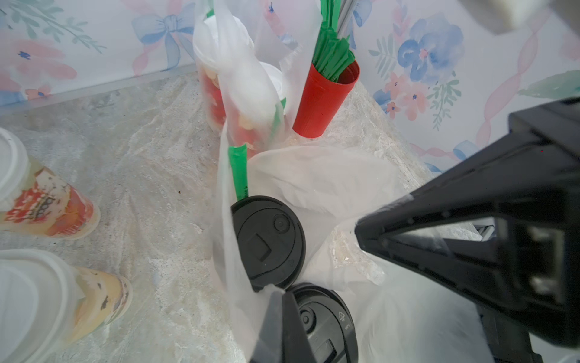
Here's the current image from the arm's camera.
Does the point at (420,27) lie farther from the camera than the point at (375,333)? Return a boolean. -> true
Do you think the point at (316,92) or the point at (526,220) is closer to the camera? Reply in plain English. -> It looks like the point at (526,220) is nearer.
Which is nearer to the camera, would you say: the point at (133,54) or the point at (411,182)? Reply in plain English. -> The point at (133,54) is in front.
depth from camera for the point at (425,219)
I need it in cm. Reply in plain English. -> 9 centimetres, roughly.
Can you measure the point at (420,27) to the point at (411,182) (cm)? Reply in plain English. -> Best guess: 37 centimetres.
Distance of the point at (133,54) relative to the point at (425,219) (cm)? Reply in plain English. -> 57 centimetres
